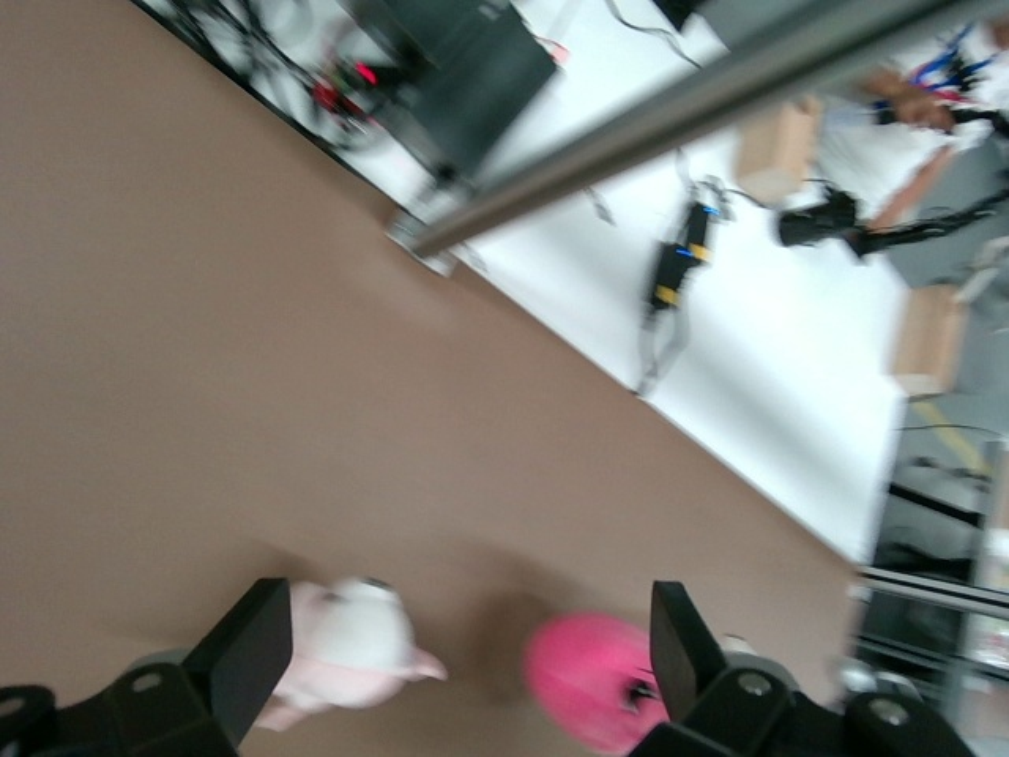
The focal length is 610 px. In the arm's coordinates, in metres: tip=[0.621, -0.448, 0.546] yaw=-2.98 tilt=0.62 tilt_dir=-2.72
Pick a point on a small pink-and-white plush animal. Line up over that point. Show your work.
Small pink-and-white plush animal: at (355, 647)
Going straight down, the gripper lands at: (192, 480)
Offset right in the image ≈ 0.107 m
Offset up in the image ≈ -0.139 m
Image right, in the arm's axes = (cos(yaw), sin(yaw)) = (cos(-2.98), sin(-2.98)) = (-0.987, -0.161)
Image up, in the arm's axes = (-sin(yaw), cos(yaw)) = (0.161, -0.987)
Move = offset right × image right + offset up × image up = 0.107 × (-0.987, -0.161) + (-0.139) × (0.161, -0.987) = (-0.128, 0.120) m
Target = tip + move = (0.621, -0.448) + (-0.128, 0.120) = (0.493, -0.328) m
Distance to move = √((-0.128)² + 0.120²) = 0.175 m
Lined up to begin with (within 0.02 m)? 0.175 ≥ 0.02, so no
